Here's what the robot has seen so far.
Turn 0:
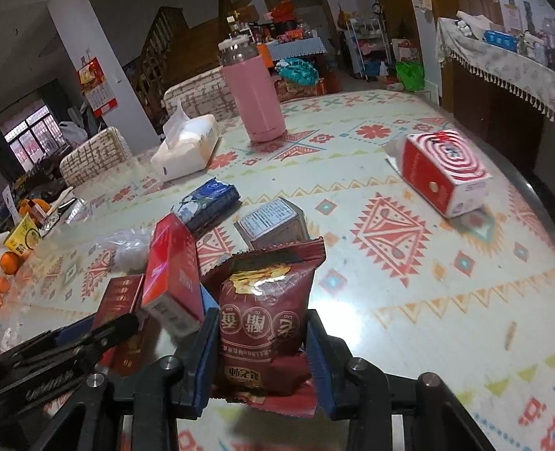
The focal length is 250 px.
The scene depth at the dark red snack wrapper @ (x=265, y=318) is 100mm.
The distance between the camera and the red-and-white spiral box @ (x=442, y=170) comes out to 183mm.
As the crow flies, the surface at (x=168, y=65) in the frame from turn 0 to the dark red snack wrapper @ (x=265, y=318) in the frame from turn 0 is 4540mm.
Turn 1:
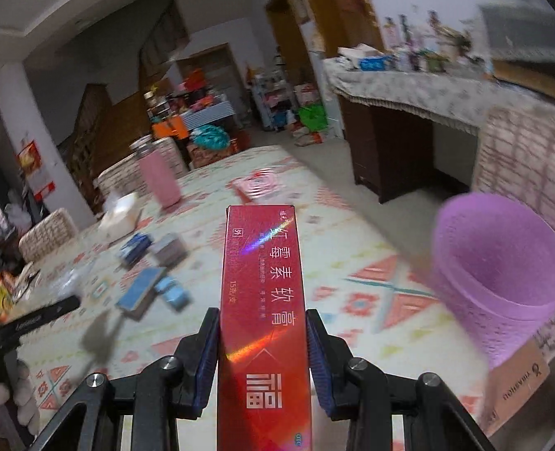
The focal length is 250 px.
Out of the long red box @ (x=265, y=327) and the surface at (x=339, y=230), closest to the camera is the long red box @ (x=265, y=327).
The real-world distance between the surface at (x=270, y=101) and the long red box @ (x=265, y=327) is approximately 4112mm.
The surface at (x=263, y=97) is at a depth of 3668mm.
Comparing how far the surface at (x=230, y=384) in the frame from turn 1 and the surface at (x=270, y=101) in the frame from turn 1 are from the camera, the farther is the surface at (x=270, y=101) in the frame from turn 1.
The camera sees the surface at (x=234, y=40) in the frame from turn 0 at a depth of 301mm.
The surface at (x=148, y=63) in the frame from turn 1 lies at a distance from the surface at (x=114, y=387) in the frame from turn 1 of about 5258mm.
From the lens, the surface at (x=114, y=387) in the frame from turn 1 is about 58mm away.
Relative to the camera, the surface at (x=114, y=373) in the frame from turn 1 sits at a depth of 225mm.
